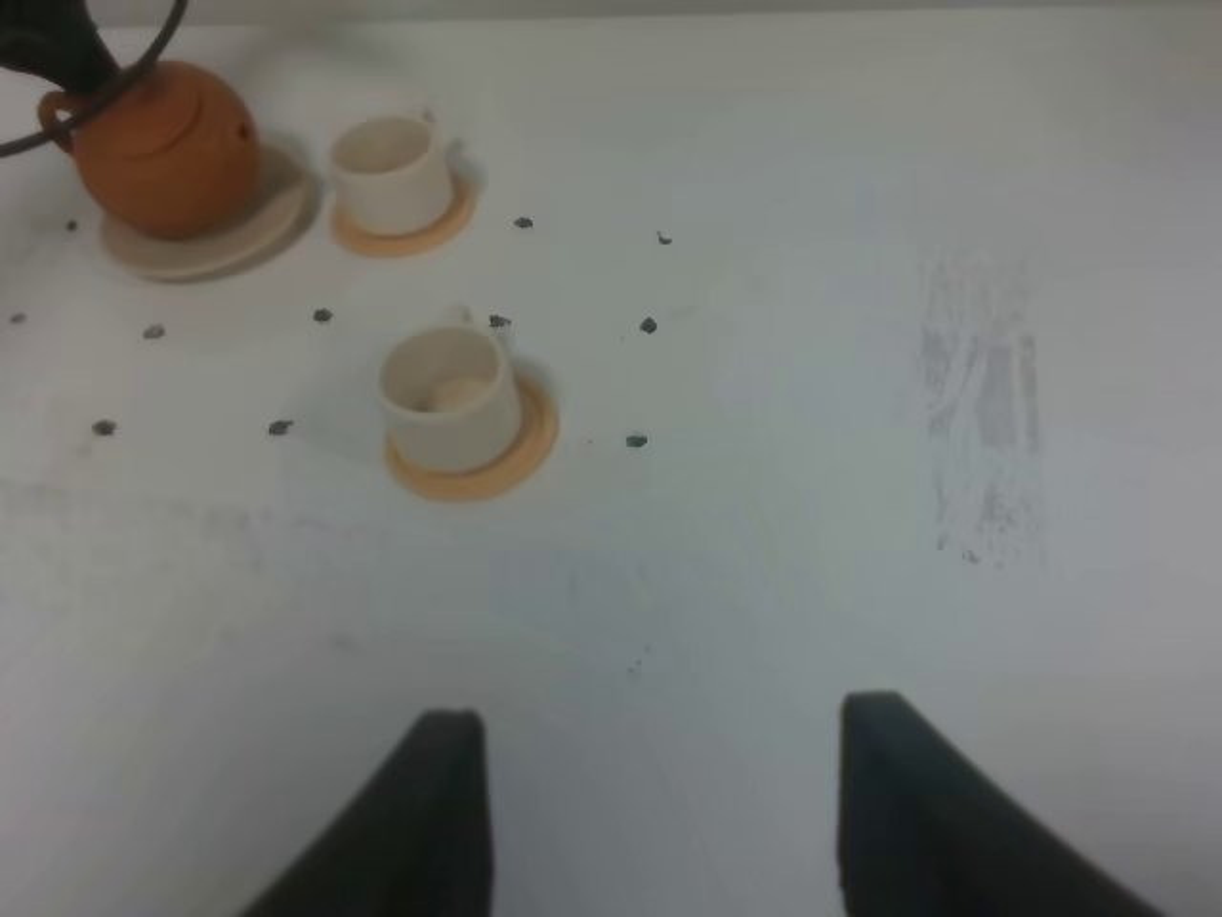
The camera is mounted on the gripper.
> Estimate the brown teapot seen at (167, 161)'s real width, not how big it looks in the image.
8.2cm.
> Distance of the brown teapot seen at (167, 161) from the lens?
53.6cm.
